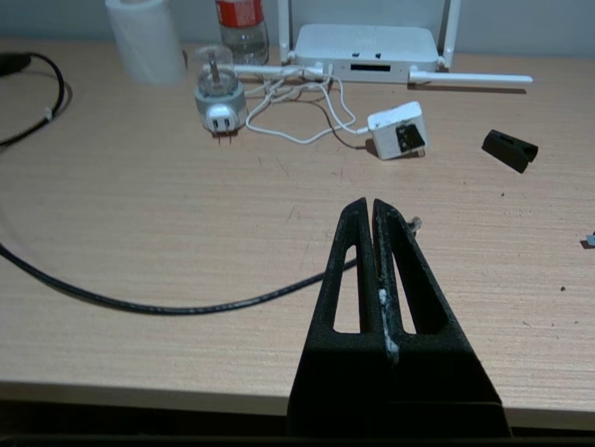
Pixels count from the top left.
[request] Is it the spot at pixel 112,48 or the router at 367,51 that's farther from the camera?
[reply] the spot at pixel 112,48
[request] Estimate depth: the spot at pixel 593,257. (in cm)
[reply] 34.5 cm
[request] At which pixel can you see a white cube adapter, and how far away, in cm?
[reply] 398,131, 42.7 cm
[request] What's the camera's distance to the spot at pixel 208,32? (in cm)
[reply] 69.9 cm
